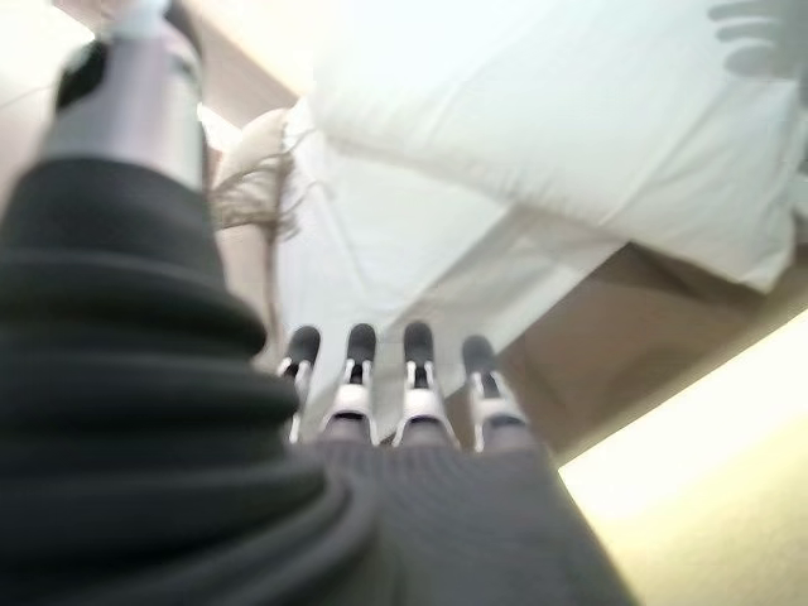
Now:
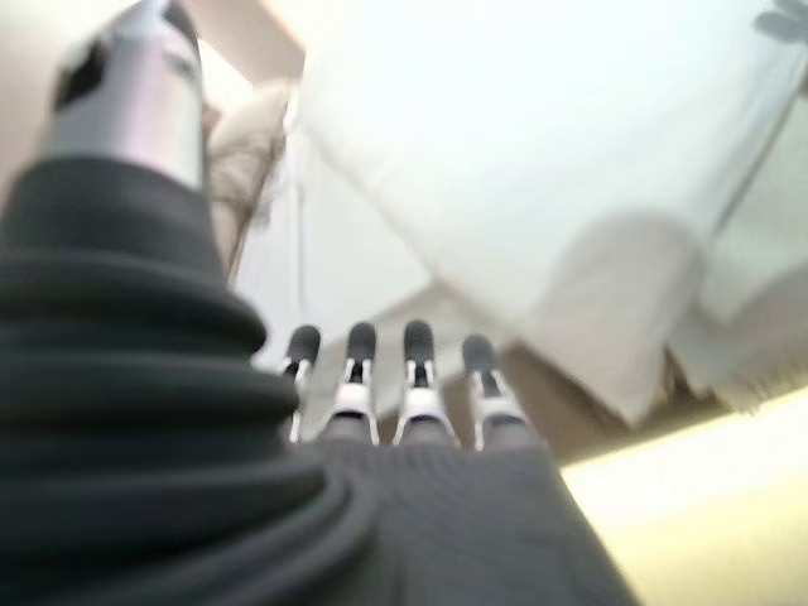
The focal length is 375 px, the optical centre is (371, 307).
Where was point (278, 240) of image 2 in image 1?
[316, 237]
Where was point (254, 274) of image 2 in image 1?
[297, 278]
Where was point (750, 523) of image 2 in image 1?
out of view
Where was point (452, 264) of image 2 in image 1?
[547, 173]
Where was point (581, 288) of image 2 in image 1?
[706, 150]
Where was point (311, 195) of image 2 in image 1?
[340, 187]
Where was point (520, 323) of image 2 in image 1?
[642, 210]
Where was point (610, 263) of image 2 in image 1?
[731, 116]
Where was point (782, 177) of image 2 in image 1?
out of view
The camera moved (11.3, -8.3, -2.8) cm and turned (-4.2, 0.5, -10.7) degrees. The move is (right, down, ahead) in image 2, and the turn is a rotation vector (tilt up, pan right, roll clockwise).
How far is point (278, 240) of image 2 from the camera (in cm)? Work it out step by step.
Match in image 1: (316, 237)
Lens distortion: small
Corrected for the turn = (316, 237) rotated by (4.2, -0.5, 10.7) degrees = (328, 199)
Parallax in x = 328 − 278 = 50 px
Pixels from centre = 328 − 371 = -43 px
Depth = (focal length × move right − pixels from centre × move ahead) ÷ parallax = (375 × 11.3 − (-43) × (-2.8)) ÷ 50 = (4237.5 − 120.4) ÷ 50 = 4117.1 ÷ 50 = 82.3 cm
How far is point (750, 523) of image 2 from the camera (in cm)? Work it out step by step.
Match in image 1: out of view, so can't triangulate
Depth ≈ 41.0 cm
